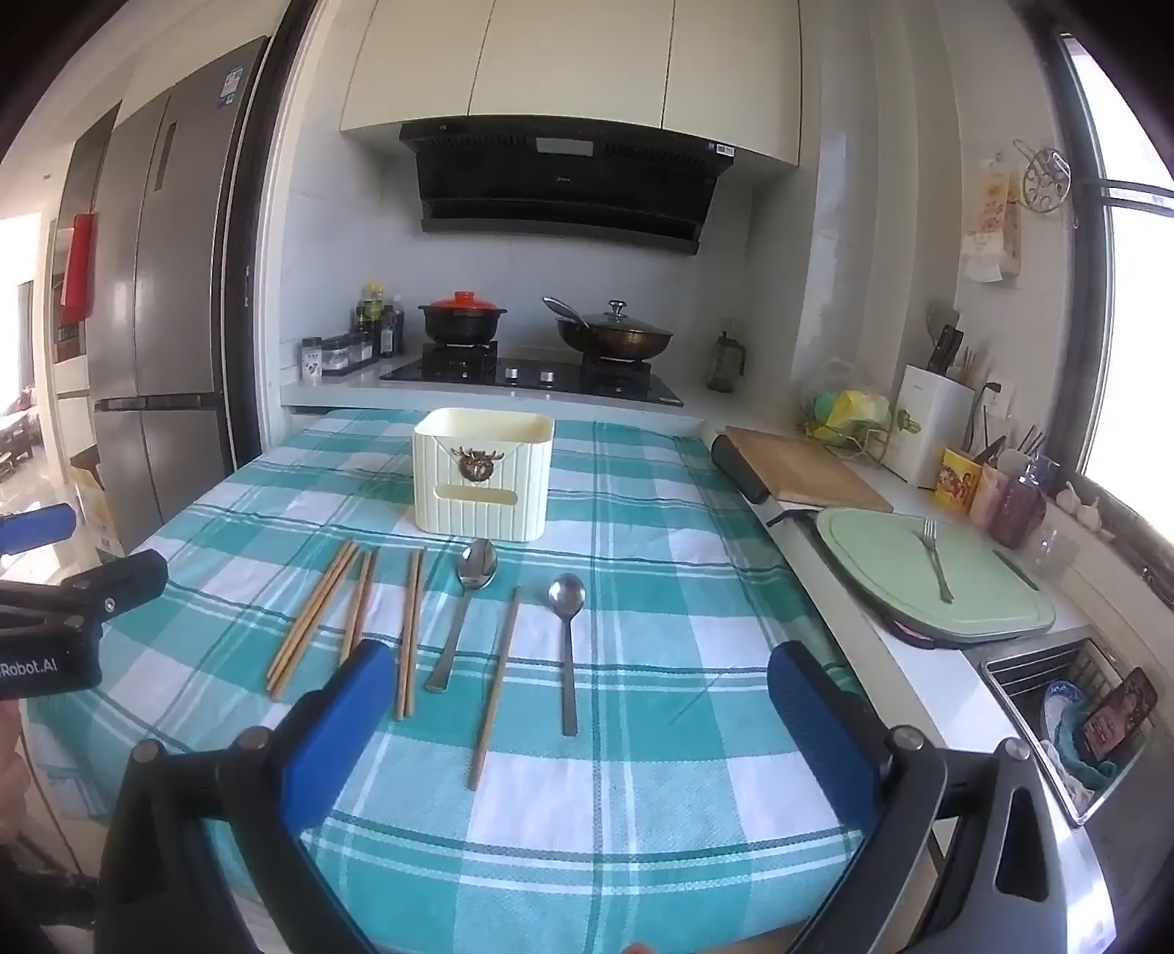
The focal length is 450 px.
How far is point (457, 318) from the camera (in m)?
1.092
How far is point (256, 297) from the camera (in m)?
0.754
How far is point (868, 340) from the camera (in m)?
0.905
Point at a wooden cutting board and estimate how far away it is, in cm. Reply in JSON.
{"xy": [800, 472], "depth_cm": 66.2}
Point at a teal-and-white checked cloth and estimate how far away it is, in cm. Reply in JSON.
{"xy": [679, 826], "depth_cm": 23.5}
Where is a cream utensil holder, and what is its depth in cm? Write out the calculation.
Location: (478, 465)
Edge pixels: (413, 467), (548, 479)
Size in pixels = √((548 − 413)² + (479 − 467)²) = 136 px
Real size ≈ 15.8 cm
Distance = focal length × real size ÷ size in pixels = 450 × 15.8 ÷ 136 = 52.3 cm
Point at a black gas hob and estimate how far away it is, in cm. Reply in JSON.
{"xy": [446, 362], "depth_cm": 115.1}
